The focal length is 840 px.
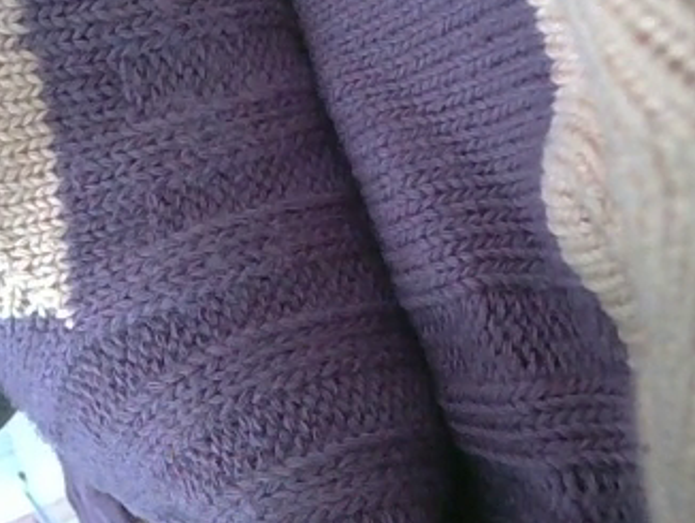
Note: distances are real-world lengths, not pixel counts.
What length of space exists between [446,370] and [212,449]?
0.074 feet

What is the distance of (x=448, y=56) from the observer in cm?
7.2

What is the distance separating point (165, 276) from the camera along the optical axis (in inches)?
3.05

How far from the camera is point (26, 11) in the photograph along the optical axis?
0.252 feet

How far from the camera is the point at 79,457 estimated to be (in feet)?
0.272

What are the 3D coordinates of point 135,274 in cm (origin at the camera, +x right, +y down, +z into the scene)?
(-2.0, 0.1, 7.7)

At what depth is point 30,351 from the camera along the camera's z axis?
79 mm

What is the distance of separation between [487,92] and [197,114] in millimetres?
28

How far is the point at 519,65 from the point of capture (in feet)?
0.218

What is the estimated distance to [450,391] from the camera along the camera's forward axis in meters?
0.079

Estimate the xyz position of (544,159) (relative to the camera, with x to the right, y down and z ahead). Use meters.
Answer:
(0.016, -0.008, 0.067)

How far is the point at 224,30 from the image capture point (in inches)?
3.24

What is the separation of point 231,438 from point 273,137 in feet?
0.096

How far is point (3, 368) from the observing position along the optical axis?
3.22 inches

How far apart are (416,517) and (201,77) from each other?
0.046m

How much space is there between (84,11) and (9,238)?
0.022m

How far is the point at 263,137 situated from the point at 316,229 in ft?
0.034

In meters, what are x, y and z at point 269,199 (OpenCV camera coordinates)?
(-0.008, -0.006, 0.081)
